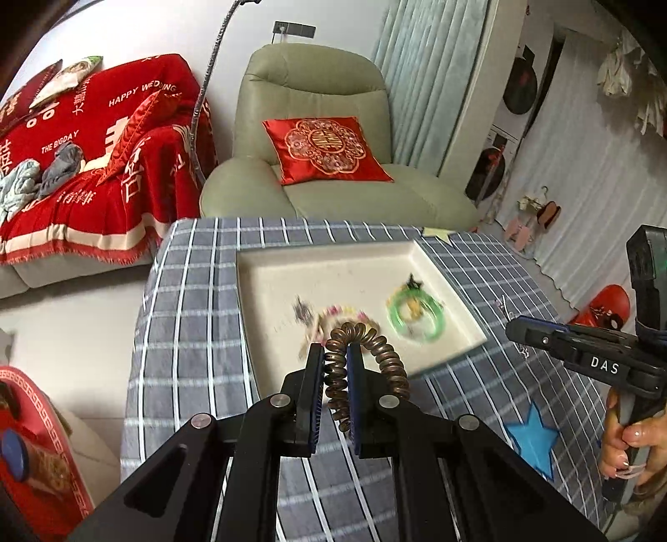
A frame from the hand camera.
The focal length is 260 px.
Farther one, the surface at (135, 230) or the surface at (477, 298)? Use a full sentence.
Of the surface at (135, 230) and the surface at (477, 298), the more remote from the camera is the surface at (135, 230).
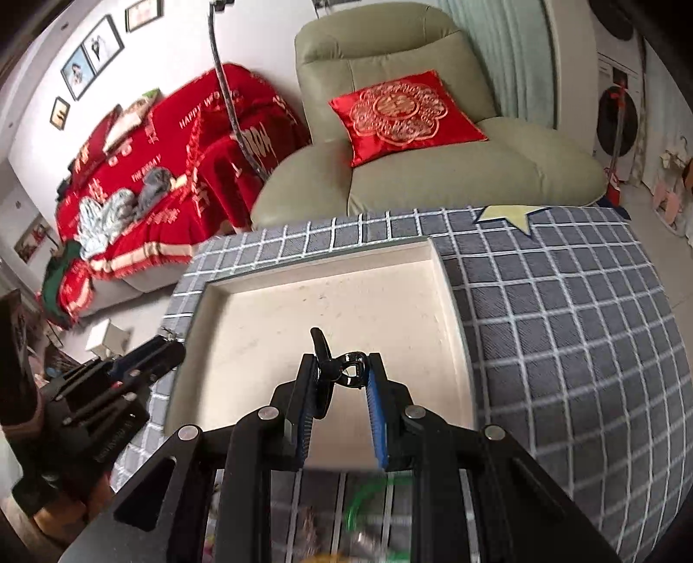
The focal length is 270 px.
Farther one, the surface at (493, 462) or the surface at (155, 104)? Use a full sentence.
Of the surface at (493, 462) and the surface at (155, 104), the more remote from the camera is the surface at (155, 104).
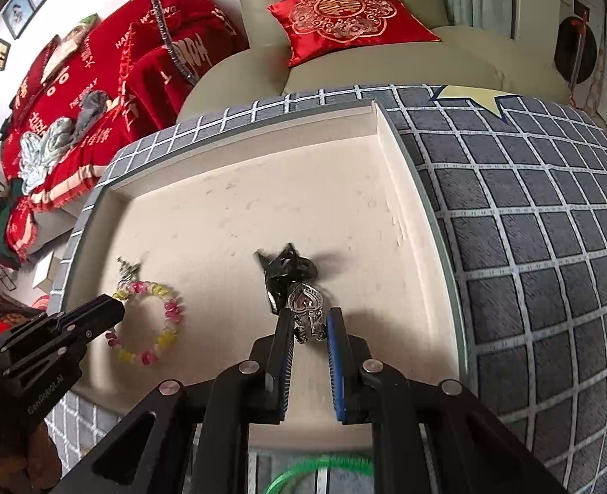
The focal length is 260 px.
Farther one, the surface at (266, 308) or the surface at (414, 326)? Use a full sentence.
Of the surface at (266, 308) and the surface at (414, 326), the more remote from the camera is the surface at (266, 308).
